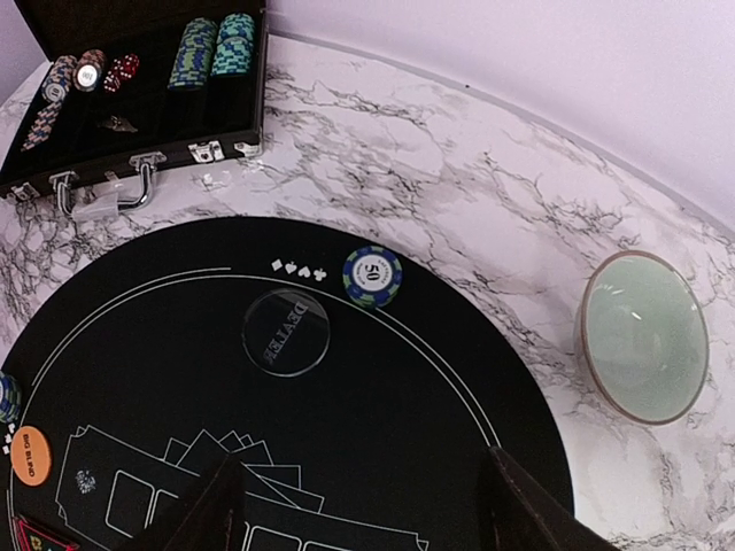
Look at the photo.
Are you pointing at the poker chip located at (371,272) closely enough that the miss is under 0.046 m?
yes
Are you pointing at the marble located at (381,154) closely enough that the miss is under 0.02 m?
no
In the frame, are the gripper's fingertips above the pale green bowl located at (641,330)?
No.
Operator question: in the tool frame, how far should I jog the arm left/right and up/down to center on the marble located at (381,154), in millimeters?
The in-plane displacement from the gripper axis to the marble located at (381,154) amounts to 21 mm to the right and 34 mm up.
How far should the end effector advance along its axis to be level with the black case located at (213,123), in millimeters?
Still 287 mm.
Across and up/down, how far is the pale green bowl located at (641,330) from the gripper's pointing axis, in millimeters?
Move 213 mm to the right and 58 mm down.
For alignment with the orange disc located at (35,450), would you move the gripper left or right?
From what I can see, left.
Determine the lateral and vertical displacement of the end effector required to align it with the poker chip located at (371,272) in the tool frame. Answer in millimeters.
The alignment correction needed for the poker chip located at (371,272) in the gripper's own frame is 9 mm to the right and 30 mm down.
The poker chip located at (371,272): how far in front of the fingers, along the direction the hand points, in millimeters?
180 mm more.
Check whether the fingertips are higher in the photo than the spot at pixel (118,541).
Yes.
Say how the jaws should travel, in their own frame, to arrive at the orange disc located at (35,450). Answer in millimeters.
Using the gripper's own axes, the move from the fingertips to the orange disc located at (35,450) is 256 mm to the left, 134 mm down and 75 mm forward.
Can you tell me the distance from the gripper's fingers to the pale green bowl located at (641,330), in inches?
10.3 in, roughly.
